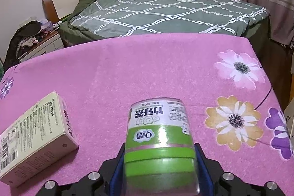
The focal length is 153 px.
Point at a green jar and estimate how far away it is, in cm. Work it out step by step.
Pixel: (159, 142)
Edges: (124, 151), (194, 147)
Apparent size = sqrt((194 - 124)^2 + (151 - 147)^2) = 70 px
Physical size: about 4.4 cm
Depth = focal length * physical size / apparent size = 153 * 4.4 / 70 = 9.6 cm
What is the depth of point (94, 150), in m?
0.14
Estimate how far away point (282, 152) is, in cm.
11.4
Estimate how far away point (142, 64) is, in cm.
20.2
